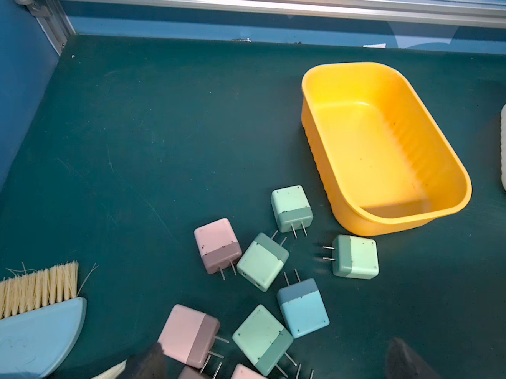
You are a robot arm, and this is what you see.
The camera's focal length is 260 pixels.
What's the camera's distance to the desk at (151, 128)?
It's 359 mm away.
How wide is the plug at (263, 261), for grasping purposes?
About 40 mm, judging by the image.
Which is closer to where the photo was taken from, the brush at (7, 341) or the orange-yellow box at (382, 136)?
Should be the brush.
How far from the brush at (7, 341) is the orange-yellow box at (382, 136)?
Straight line: 478 mm.
